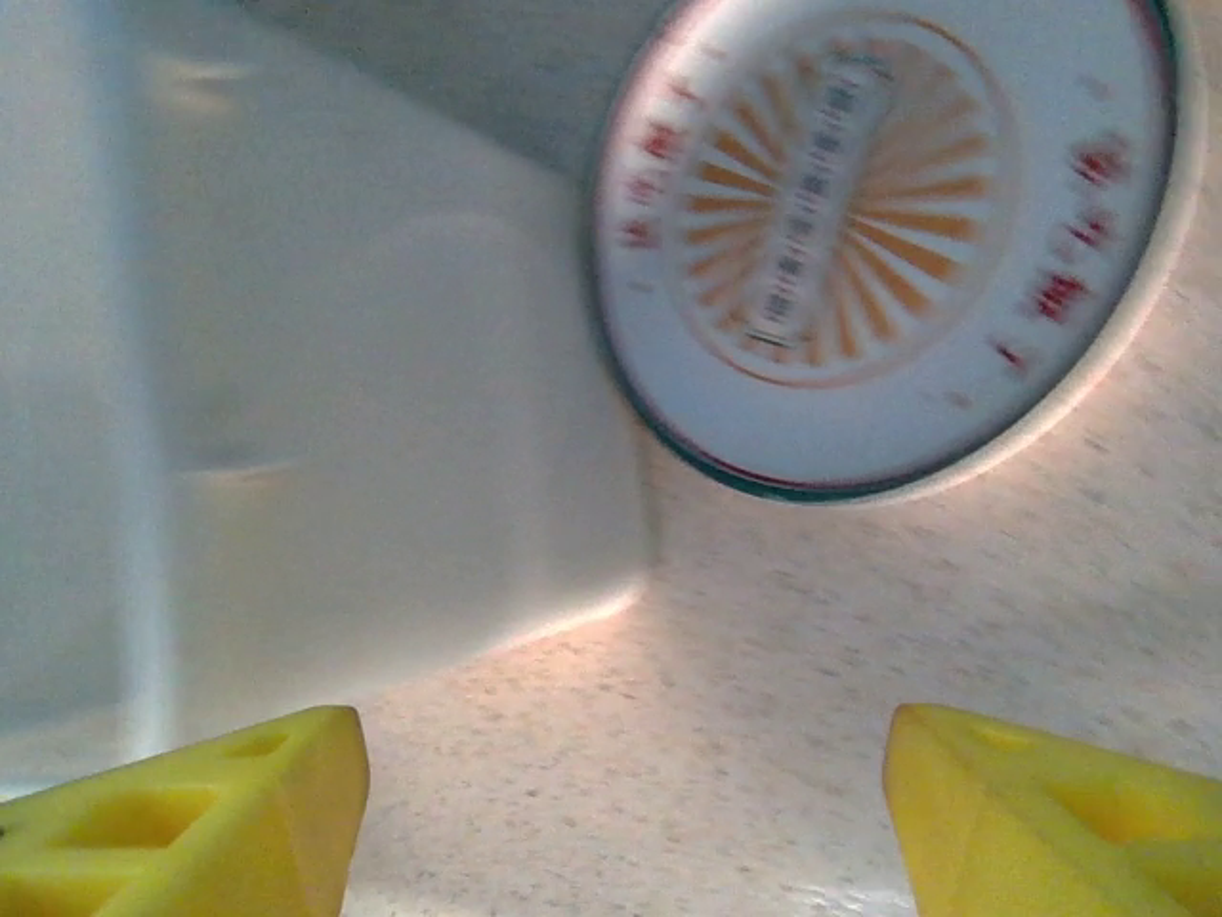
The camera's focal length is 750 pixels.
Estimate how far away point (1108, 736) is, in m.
0.185
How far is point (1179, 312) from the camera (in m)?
0.179
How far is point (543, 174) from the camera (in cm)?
29.7
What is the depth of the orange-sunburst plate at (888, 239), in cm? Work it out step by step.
Physical span ≈ 18.1 cm
Edges: (596, 252), (1177, 252)
Apparent span = 1177 - 596 = 581 px
Depth = focal length · physical span / apparent span = 750 · 18.1 / 581 = 23.4 cm
